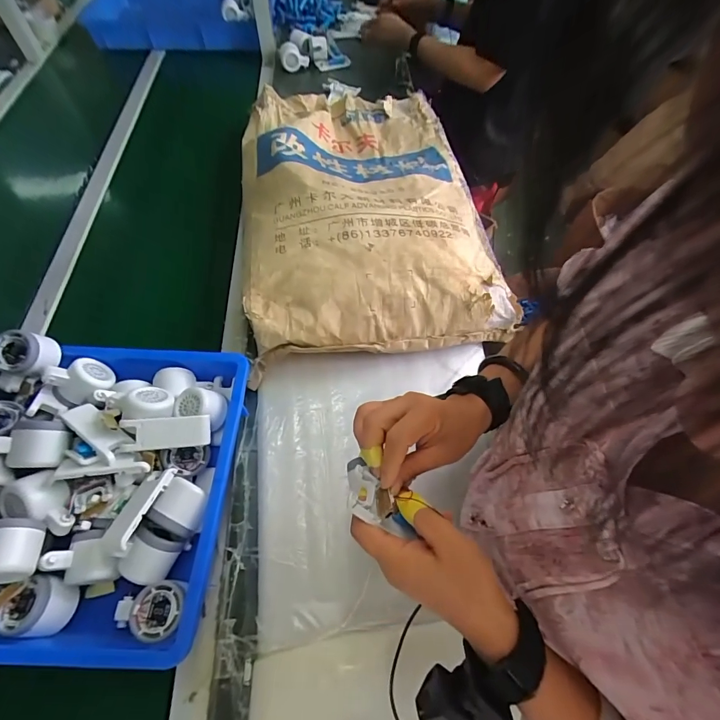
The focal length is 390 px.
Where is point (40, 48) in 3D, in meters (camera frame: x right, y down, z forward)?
(-0.929, -0.905, 1.122)

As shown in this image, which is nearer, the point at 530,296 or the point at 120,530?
the point at 120,530

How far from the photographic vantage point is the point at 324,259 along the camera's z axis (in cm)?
60.8

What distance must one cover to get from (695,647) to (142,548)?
49.2 cm

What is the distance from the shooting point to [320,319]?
591 mm

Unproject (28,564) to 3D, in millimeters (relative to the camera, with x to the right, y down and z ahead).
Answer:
(-350, 216, 407)

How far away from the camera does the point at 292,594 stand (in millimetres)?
476

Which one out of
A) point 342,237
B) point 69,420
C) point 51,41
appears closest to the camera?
point 69,420

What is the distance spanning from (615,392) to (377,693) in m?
0.40

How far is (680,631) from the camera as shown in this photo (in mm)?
196

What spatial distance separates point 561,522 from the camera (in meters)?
0.28

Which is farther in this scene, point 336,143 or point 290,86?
point 290,86

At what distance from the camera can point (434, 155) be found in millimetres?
869

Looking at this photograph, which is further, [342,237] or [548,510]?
[342,237]

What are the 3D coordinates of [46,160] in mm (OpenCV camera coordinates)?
(-1049, -666, 1292)

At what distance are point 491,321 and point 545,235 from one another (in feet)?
4.66

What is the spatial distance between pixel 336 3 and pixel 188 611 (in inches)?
74.08

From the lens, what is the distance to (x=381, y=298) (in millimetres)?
598

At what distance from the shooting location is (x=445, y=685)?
26.5cm

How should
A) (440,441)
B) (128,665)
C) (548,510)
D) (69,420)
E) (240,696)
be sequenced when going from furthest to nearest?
(69,420)
(240,696)
(128,665)
(440,441)
(548,510)

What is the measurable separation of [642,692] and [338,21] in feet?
6.23

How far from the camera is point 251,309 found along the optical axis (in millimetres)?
592

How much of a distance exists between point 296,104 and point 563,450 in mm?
979
